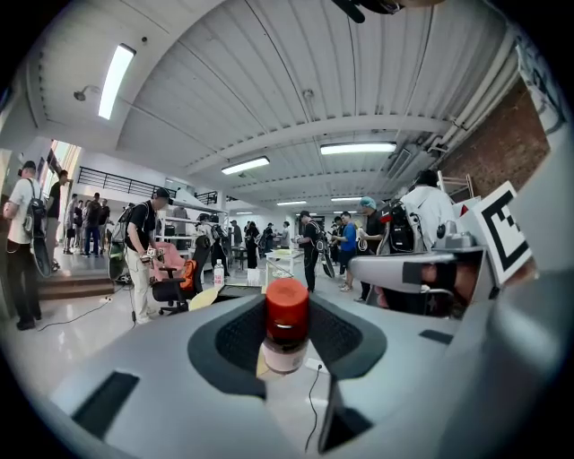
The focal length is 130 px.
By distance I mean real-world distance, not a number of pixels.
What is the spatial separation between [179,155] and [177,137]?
0.689 meters

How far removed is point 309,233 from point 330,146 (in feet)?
4.957

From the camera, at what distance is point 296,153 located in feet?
8.934

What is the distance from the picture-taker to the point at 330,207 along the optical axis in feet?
17.020

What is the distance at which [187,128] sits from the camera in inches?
67.60

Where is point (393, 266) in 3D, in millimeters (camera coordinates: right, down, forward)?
(104, 36, 111)

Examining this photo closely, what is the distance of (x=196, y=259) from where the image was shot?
151.5 cm

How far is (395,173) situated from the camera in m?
2.622

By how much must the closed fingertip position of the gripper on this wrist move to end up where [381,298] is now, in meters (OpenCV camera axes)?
(0.117, 0.037, 0.037)

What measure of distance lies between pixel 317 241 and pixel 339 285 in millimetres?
1397

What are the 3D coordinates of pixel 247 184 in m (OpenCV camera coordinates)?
(-1.339, -1.561, 4.419)

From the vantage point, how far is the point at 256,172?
3603mm

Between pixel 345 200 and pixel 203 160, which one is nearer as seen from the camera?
pixel 203 160

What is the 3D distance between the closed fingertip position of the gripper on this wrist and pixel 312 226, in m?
2.380

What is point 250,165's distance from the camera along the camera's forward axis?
2.542 m

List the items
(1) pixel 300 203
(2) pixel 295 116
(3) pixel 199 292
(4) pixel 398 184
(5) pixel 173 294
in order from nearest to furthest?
(5) pixel 173 294 < (3) pixel 199 292 < (2) pixel 295 116 < (4) pixel 398 184 < (1) pixel 300 203

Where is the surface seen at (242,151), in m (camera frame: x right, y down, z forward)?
(-0.855, -1.517, 2.328)

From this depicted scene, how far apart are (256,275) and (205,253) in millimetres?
883

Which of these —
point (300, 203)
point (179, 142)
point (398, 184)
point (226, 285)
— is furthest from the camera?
point (300, 203)

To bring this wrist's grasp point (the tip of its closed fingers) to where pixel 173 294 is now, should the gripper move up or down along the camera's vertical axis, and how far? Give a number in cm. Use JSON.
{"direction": "down", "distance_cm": 62.7}

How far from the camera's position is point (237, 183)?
4337mm

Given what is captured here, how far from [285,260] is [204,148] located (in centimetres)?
285.8

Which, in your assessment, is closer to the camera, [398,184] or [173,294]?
[173,294]

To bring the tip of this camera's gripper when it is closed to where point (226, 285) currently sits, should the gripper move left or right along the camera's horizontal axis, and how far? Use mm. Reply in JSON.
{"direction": "left", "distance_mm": 394}

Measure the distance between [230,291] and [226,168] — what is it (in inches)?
109.53

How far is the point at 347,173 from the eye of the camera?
3488 millimetres

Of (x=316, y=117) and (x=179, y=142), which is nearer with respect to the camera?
(x=316, y=117)
